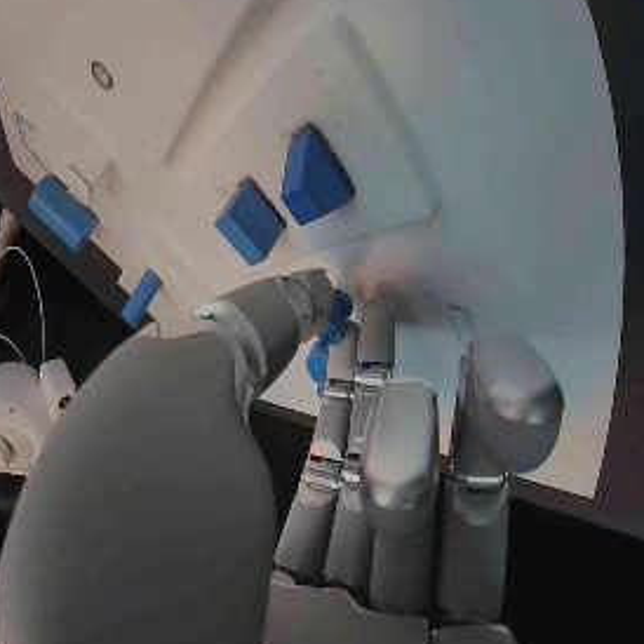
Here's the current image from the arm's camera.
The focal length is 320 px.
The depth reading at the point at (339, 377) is 5 inches.
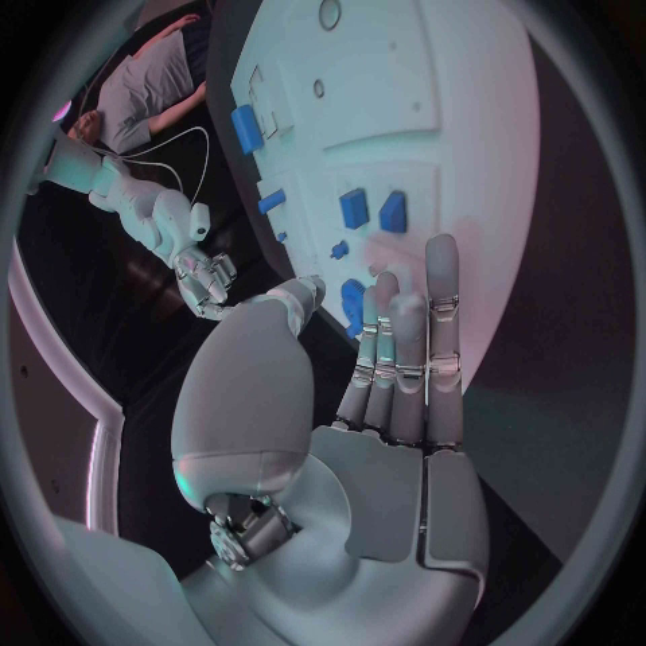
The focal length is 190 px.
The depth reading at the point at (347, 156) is 5 inches.
